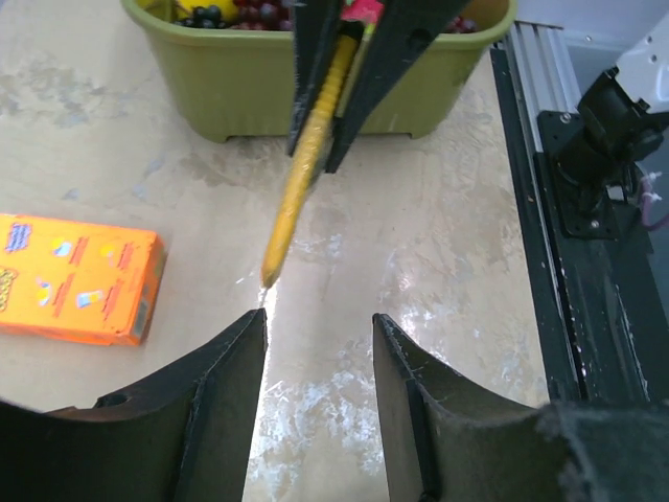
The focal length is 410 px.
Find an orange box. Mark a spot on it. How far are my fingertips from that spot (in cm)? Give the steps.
Where the fingertips would meet: at (318, 321), depth: about 14.8 cm
Orange box: at (79, 282), depth: about 36.4 cm
Forward = object depth - fingertip depth = 36.4 - 14.8 = 21.6 cm
Right of the fingertips: about -22.7 cm
Down from the fingertips: about 0.1 cm
Distance = sqrt(forward^2 + right^2 + down^2) = sqrt(21.6^2 + (-22.7)^2 + 0.1^2) = 31.3 cm
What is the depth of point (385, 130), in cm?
50.8
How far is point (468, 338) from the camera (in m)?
0.43
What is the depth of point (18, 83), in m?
0.50
